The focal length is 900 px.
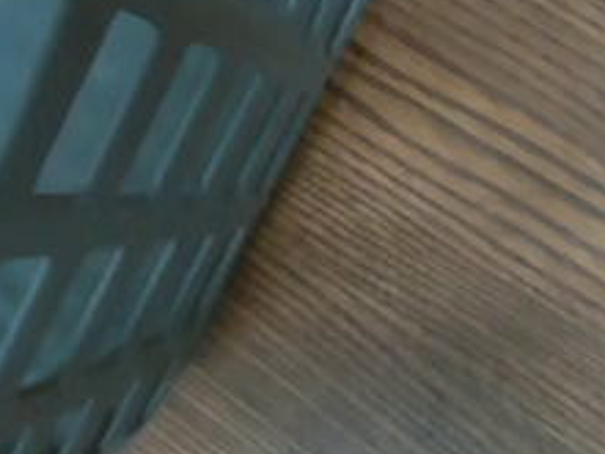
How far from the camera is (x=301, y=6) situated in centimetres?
17.9

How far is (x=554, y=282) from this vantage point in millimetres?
241

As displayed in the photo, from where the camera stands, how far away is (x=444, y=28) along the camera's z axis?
252 mm

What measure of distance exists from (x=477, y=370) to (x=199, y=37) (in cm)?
14.2

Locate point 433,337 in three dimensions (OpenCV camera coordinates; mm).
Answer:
(38, 31, 252)

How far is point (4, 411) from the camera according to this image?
14.7cm

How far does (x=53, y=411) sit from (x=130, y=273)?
2.9cm

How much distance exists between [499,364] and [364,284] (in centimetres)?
4.5

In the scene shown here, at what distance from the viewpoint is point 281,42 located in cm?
17.9

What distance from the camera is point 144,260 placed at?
169 mm

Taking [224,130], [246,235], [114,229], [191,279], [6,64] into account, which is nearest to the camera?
[114,229]

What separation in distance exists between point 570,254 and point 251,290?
0.309 ft

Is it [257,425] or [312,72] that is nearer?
[312,72]

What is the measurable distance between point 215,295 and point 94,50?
0.134m

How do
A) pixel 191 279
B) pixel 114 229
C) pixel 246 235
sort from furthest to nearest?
pixel 246 235
pixel 191 279
pixel 114 229

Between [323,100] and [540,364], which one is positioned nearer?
[540,364]

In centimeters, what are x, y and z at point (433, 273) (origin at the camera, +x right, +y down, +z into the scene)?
(3.7, 1.3, 25.2)

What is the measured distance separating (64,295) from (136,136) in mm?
28

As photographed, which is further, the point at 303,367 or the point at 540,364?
the point at 303,367

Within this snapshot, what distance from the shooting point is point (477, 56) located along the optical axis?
0.818 feet

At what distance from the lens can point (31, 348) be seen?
5.68 inches

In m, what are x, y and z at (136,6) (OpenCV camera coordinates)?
(-0.020, -0.027, 0.120)

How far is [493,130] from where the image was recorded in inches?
9.73
